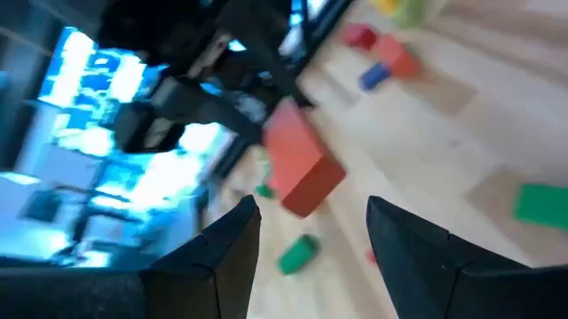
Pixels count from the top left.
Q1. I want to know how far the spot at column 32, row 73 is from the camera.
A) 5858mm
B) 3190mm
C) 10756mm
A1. B

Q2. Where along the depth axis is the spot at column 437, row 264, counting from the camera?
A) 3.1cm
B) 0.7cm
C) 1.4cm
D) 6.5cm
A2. D

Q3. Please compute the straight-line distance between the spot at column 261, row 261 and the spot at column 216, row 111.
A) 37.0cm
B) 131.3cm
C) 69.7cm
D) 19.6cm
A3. A

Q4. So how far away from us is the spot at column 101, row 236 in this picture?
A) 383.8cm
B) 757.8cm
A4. A

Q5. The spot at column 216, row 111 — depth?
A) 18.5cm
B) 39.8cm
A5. A

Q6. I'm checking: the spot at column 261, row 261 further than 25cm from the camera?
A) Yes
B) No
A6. A

